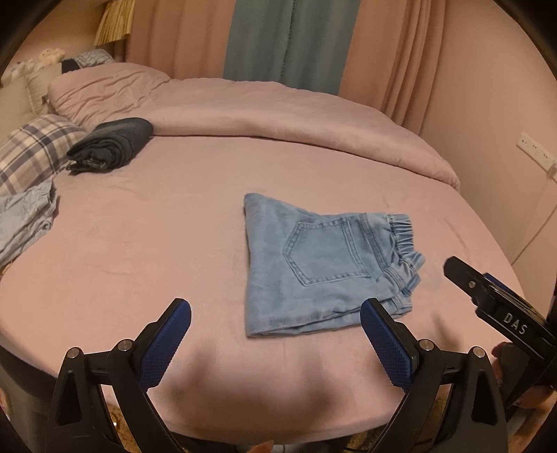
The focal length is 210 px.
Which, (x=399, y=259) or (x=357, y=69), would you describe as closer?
(x=399, y=259)

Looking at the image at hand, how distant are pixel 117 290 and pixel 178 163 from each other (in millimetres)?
337

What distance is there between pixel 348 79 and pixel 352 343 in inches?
57.44

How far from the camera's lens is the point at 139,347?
0.209 ft

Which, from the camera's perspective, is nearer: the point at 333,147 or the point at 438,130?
the point at 333,147

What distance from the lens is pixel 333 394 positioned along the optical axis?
6.70 inches

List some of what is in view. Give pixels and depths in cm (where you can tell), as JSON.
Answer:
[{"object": "crumpled pale blue garment", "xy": [24, 216]}, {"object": "plaid pillow", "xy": [31, 150]}, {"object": "pink duvet", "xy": [279, 112], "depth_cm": 59.5}, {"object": "pink bed sheet", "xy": [139, 244], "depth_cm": 26.2}, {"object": "folded dark garment", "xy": [111, 145], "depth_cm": 36.6}]

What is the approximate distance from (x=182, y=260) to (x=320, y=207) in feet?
0.841

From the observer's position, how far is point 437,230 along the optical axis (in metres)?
0.406

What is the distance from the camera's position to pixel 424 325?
0.769 feet

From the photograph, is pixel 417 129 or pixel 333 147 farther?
pixel 417 129

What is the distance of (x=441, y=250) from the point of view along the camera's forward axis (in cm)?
35.9

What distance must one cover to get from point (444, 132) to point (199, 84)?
59.16 inches

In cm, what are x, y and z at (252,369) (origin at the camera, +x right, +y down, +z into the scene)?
(-2.6, 13.2, 18.1)

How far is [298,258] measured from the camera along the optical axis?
0.263 metres

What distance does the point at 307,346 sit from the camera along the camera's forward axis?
0.207 metres

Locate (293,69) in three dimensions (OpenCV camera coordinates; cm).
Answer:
(8.5, -100.3, 100.5)

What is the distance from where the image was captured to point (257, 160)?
1.619 feet
